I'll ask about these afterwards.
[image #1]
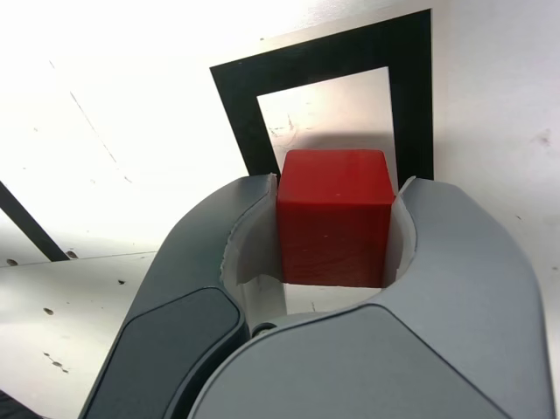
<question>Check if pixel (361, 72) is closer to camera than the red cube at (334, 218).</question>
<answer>No.</answer>
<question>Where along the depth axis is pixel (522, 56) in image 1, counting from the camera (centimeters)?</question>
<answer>14.0</answer>
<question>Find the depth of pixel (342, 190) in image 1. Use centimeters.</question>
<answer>11.6</answer>
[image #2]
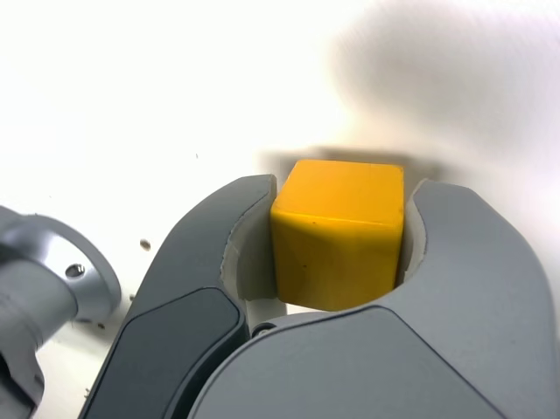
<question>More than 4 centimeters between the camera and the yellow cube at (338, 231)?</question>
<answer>Yes.</answer>
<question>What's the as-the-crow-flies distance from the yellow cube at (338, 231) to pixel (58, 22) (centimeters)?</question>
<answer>17.8</answer>
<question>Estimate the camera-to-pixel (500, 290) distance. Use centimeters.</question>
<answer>6.3</answer>
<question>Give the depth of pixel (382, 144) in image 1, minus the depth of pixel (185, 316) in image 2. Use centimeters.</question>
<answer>10.3</answer>
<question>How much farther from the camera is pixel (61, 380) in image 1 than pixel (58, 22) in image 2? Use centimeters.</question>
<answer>25.7</answer>
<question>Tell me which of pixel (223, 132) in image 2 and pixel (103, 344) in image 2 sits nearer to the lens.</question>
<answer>pixel (223, 132) in image 2</answer>
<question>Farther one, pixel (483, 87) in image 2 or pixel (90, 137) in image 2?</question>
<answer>pixel (90, 137) in image 2</answer>
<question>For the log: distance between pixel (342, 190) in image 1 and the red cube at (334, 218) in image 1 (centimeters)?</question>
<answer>1.0</answer>
